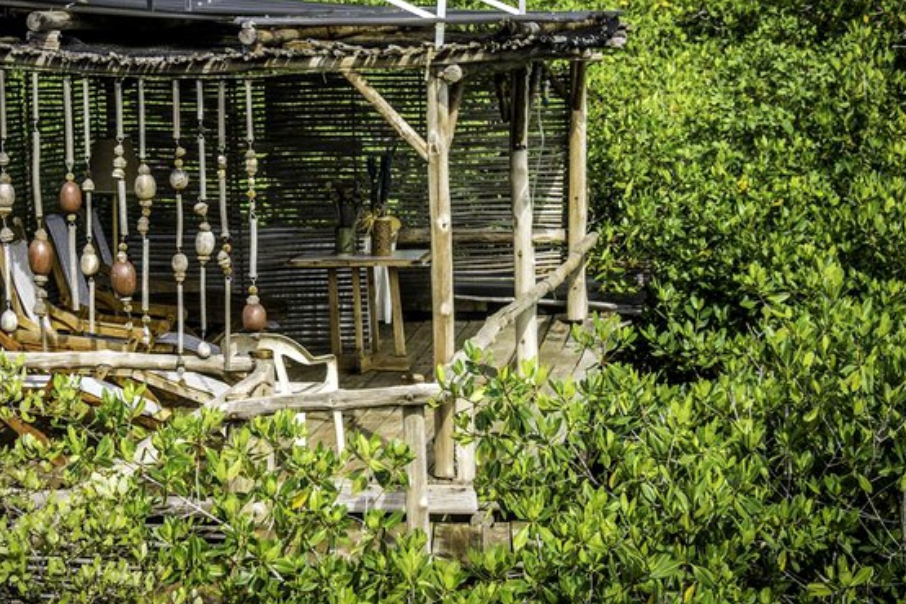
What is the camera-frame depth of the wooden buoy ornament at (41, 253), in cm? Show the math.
Edges: (41, 229), (41, 276)
Real size across the line of sight ≈ 22.2 cm
Apparent size = 276 - 229 = 47 px
Focal length ≈ 1450 px
Depth = focal length · real size / apparent size = 1450 · 22.2 / 47 = 684.9 cm
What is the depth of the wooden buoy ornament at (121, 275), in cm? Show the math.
Edges: (121, 252), (125, 298)
Real size across the line of sight ≈ 22.5 cm
Apparent size = √((125 - 121)² + (298 - 252)²) = 46 px
Depth = focal length · real size / apparent size = 1450 · 22.5 / 46 = 709.2 cm
